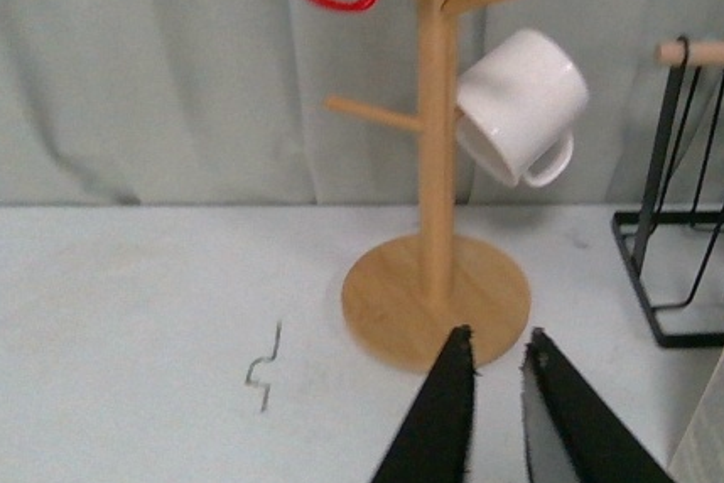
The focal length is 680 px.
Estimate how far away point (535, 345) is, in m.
0.092
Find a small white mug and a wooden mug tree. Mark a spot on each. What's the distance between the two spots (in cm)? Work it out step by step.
Small white mug: at (522, 97), depth ≈ 36.6 cm
Wooden mug tree: at (436, 281), depth ≈ 42.9 cm
Offset across the image ≈ 11.7 cm
Depth offset = 42.9 - 36.6 = 6.3 cm
Distance = √(offset across the image² + depth offset²) = √(11.7² + 6.3²) = 13.3 cm
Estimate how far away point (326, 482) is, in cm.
34.8
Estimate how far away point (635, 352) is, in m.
0.423
